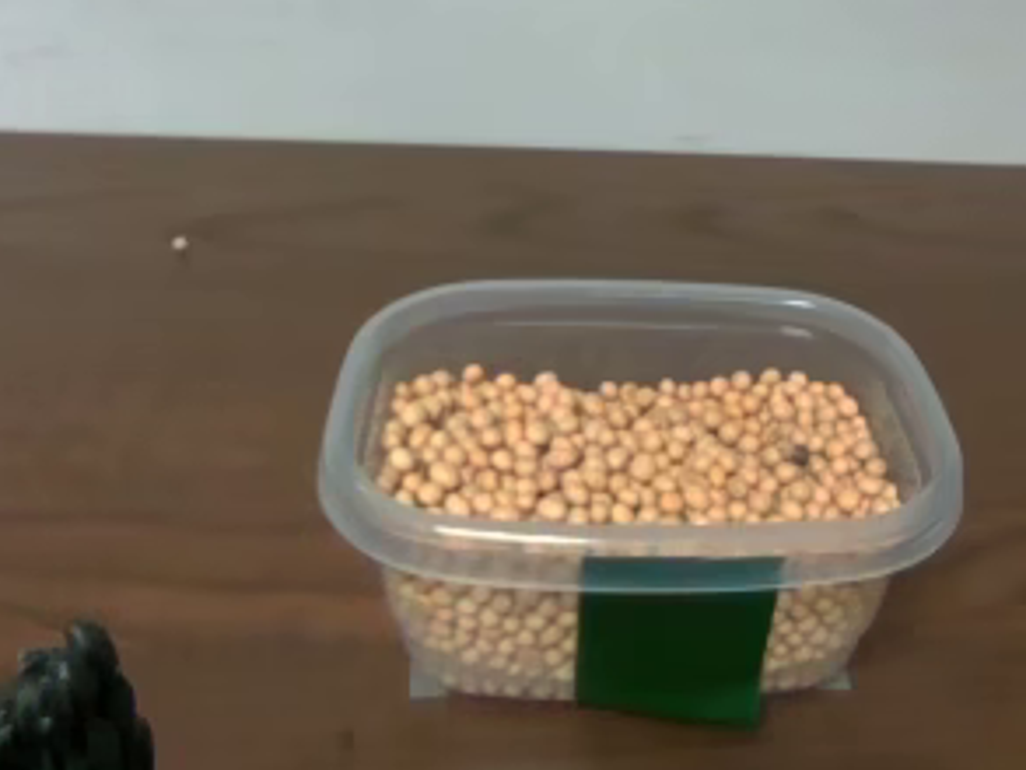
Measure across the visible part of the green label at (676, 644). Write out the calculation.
Actual span ~ 4.4 cm
Edges: (579, 644), (765, 644)
Span in the image = 765 - 579 = 186 px
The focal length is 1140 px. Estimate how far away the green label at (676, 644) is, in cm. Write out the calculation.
Depth = focal length * actual span / span in the image = 1140 * 4.4 / 186 = 27.0 cm
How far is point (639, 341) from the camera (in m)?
0.339
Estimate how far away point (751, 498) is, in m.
0.289
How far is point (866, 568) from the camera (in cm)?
25.6
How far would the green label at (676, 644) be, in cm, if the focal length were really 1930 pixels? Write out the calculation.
Depth = focal length * actual span / span in the image = 1930 * 4.4 / 186 = 45.7 cm
